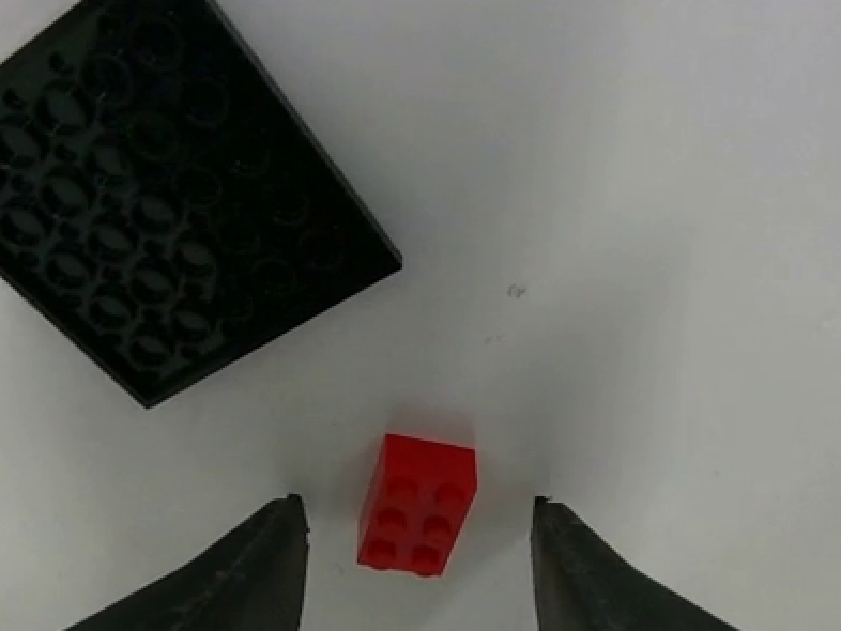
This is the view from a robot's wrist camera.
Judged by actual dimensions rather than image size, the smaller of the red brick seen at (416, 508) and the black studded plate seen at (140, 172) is the red brick.
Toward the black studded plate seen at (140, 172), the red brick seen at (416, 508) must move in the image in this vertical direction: up.
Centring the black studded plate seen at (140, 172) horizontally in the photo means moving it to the right.
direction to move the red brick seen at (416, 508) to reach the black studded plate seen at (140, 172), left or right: left
